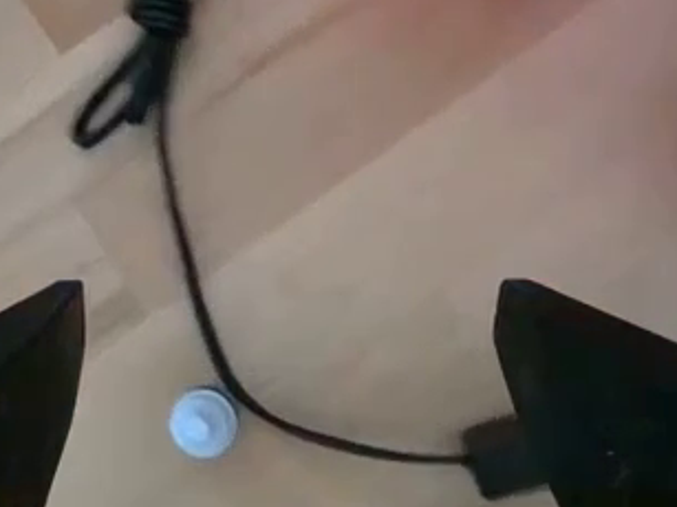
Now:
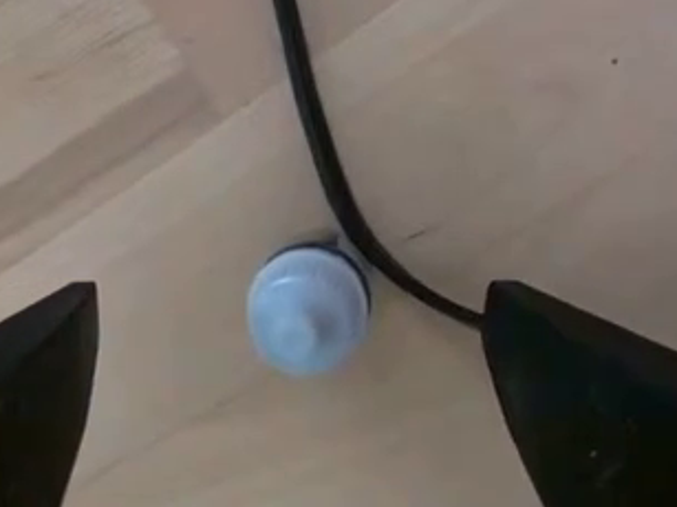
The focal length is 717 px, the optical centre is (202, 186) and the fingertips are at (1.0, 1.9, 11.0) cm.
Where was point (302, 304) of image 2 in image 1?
[200, 421]
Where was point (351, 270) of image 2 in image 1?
[227, 402]
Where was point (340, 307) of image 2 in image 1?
[222, 420]
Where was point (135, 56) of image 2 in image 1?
[94, 277]
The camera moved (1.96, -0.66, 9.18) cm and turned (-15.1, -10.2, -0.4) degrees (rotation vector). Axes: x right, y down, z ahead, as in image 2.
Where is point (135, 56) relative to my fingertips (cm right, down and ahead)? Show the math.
Match in image 1: (94, 277)
Lens distortion: small
Corrected for the turn = (94, 277) rotated by (15.1, 10.2, 0.4) degrees = (223, 86)
Disparity in x = 223 − 135 = 88 px
Pixels from centre = 223 − 202 = 21 px
Depth = (focal length × move right − pixels from centre × move ahead) / disparity = (717 × 1.96 − 21 × 9.18) / 88 = (1405.32 − 192.78) / 88 = 1212.54 / 88 = 13.8 cm
Right of the camera = (x − centre x) × depth / focal length = (135 − 202) × 13.8 / 717 = -1.3 cm
Down from the camera = (y − centre y) × depth / focal length = (56 − 186) × 13.8 / 717 = -2.5 cm
Offset = (right, down, depth) − fingertips = (-1.3, -2.5, 13.8) − (1.0, 1.9, 11.0) = (-2.3, -4.4, 2.8) cm
Between the fingers? no
